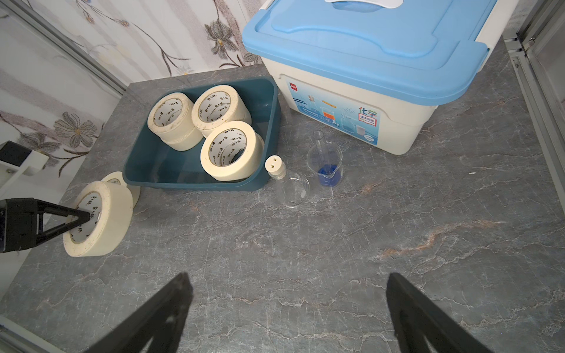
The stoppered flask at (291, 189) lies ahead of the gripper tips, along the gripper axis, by 274 millimetres.
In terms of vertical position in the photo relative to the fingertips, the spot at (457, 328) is further down.
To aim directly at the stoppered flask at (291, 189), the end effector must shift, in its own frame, down.
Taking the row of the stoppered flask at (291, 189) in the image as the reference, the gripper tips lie below it.
